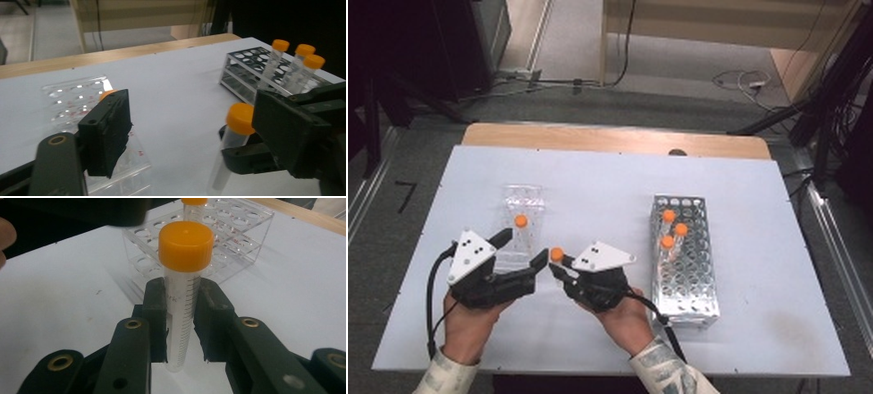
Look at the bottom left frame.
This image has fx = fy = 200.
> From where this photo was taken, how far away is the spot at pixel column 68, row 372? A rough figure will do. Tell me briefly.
Estimated at 5 cm.
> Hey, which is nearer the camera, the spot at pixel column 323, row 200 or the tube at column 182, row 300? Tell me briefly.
The tube at column 182, row 300 is nearer the lens.
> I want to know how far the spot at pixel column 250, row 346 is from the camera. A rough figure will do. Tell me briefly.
I'd say 6 cm.
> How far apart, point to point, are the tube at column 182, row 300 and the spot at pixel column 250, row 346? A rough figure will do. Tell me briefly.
Looks like 3 cm.
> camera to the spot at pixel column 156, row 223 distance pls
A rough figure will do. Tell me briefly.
22 cm or so.
